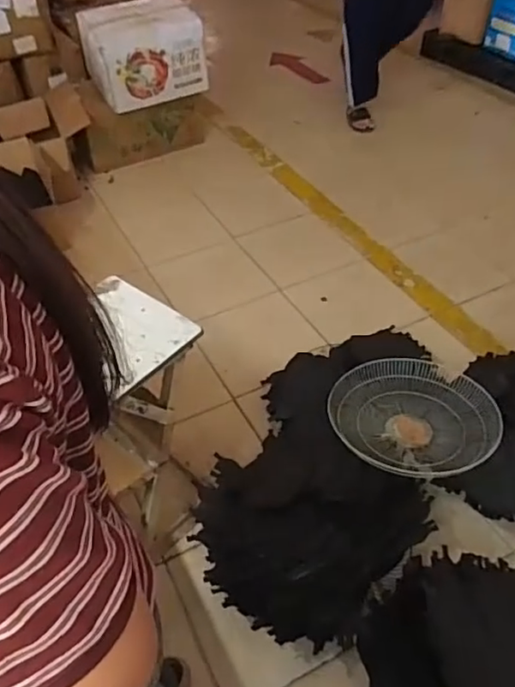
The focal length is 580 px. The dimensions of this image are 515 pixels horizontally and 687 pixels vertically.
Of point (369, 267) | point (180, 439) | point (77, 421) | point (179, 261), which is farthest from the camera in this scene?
point (179, 261)

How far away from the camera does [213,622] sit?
4.374 ft

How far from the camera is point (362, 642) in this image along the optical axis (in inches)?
48.04

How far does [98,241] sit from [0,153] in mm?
552

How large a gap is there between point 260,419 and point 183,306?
0.743 m

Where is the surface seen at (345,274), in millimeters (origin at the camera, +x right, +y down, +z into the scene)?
(353, -275, 2338)

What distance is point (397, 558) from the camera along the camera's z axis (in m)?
1.397

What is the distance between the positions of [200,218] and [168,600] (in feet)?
6.315

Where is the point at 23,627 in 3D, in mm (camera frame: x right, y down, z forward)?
(-100, 122, 237)

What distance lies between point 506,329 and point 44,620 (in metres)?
2.102

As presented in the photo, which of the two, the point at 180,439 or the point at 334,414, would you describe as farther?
the point at 180,439

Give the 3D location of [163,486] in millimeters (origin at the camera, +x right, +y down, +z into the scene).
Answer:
(-250, 381, 1503)

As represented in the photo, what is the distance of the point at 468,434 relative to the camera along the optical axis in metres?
1.579

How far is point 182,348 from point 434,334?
105.5 centimetres

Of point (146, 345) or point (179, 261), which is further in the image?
point (179, 261)

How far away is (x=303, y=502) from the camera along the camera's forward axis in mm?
1345

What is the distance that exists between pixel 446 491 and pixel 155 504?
75.3 cm

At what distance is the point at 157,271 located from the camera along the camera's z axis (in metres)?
2.499

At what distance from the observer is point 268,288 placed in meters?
2.362

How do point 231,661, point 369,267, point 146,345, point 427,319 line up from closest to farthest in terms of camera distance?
point 146,345 < point 231,661 < point 427,319 < point 369,267

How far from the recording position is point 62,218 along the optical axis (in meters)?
2.599

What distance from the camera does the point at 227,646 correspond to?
4.277ft

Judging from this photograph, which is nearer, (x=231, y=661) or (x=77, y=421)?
(x=77, y=421)
